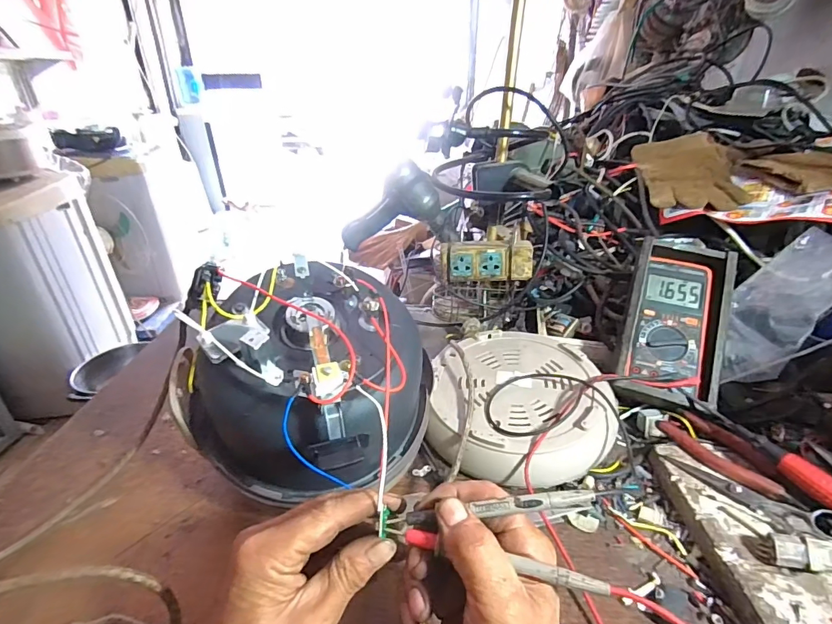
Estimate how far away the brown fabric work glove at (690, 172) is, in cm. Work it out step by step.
Edge pixels: (631, 154), (744, 154)
True size ≈ 19.7 cm
Size in the image = 744 − 631 = 113 px
Focal length ≈ 440 px
Distance = focal length × true size ÷ size in the image = 440 × 19.7 ÷ 113 = 76.7 cm
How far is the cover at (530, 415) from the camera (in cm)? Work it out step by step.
Edge pixels: (428, 411), (617, 411)
True size ≈ 21.8 cm
Size in the image = 617 − 428 = 189 px
Distance = focal length × true size ÷ size in the image = 440 × 21.8 ÷ 189 = 50.8 cm
